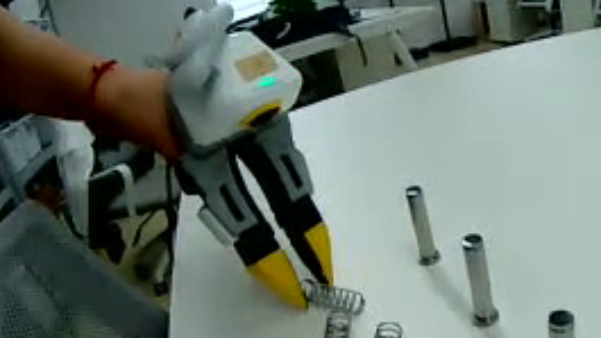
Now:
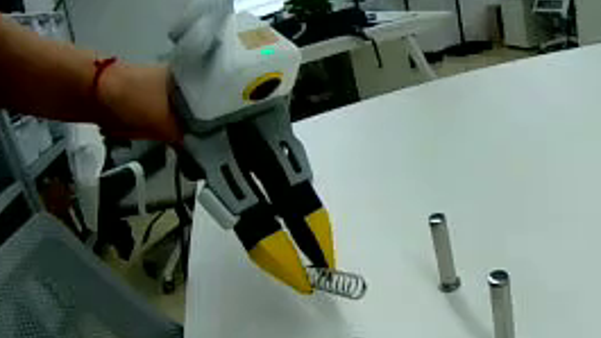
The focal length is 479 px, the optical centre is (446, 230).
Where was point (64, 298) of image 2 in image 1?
[52, 284]
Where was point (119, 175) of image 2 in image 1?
[107, 178]
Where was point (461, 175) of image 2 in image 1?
[443, 158]
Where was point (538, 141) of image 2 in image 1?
[519, 124]
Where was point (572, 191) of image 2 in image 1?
[553, 169]
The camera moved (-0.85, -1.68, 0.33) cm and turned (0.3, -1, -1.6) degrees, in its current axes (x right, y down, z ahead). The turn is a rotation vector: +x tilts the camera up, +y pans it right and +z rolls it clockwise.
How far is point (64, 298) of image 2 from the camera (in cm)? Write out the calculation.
In image 1: (52, 284)
Lens distortion: too large to triangulate
Depth by eye ≈ 27.2 cm
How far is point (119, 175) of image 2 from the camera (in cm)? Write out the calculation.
In image 1: (107, 178)
Lens distortion: too large to triangulate
Depth by eye ≈ 157.8 cm
